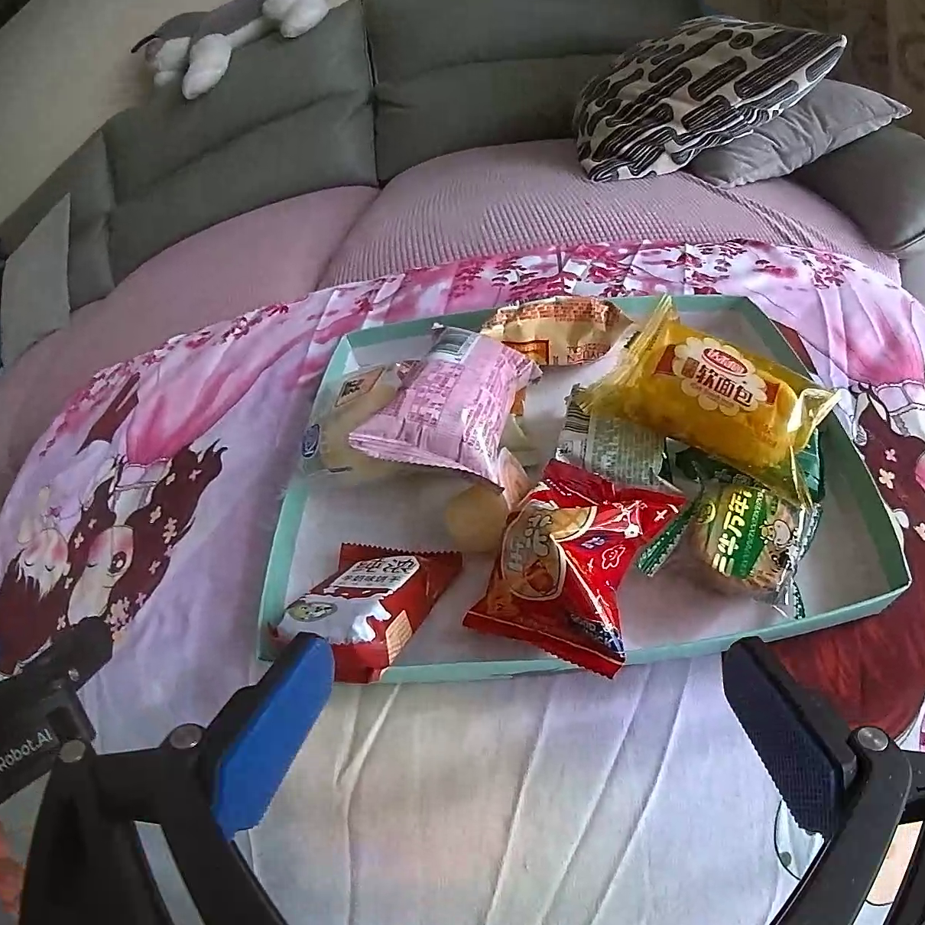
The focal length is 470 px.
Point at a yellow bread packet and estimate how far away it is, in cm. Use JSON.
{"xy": [679, 382], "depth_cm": 18.0}
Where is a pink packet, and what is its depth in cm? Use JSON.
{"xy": [449, 410], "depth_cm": 18.5}
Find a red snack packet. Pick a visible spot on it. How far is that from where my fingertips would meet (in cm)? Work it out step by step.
Where the fingertips would meet: pixel (528, 628), depth ≈ 12.9 cm
Red snack packet: pixel (582, 527), depth ≈ 16.3 cm
Forward = object depth − fingertip depth = 16.3 − 12.9 = 3.4 cm
Right of the fingertips ≈ 1.9 cm
Down from the fingertips ≈ -2.7 cm
Total distance = √(forward² + right² + down²) = √(3.4² + 1.9² + (-2.7)²) = 4.7 cm
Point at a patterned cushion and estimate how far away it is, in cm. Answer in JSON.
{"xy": [679, 110], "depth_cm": 41.2}
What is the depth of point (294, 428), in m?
0.29
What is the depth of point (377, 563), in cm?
20.1
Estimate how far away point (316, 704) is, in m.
0.09
